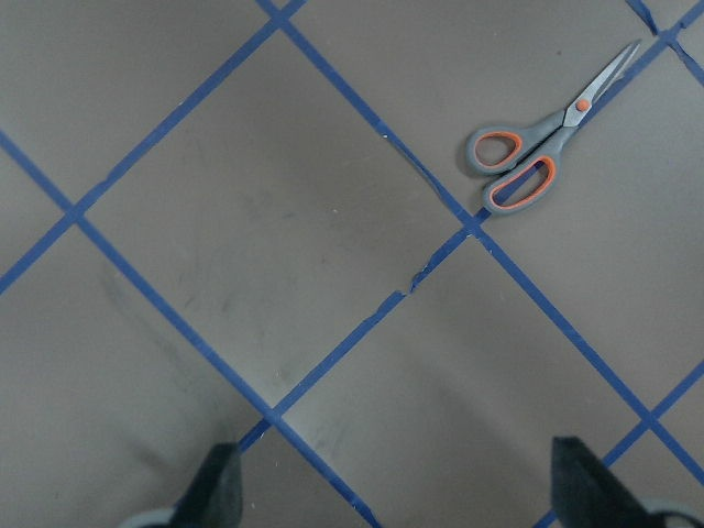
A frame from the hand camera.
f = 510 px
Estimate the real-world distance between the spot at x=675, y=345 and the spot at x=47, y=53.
59.6 cm
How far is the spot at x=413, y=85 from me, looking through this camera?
The camera is 43.5 cm from the spot at x=413, y=85.
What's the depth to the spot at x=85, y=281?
42.8 cm.
